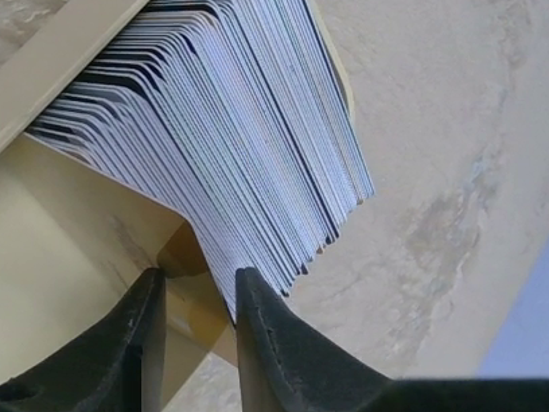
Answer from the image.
From the camera's viewpoint, is the surface at (537, 163) closer in than the surface at (22, 197)? -> no
From the camera's viewpoint, is the surface at (27, 354) closer in than the surface at (491, 61)? -> yes
From the camera's viewpoint, is the surface at (24, 202) closer in than the surface at (463, 185)? -> yes
What's the camera's distance to the surface at (513, 197)? -> 413 millimetres
Based on this photo, what's the distance between the surface at (491, 61) and the surface at (27, 354)? -> 282 millimetres
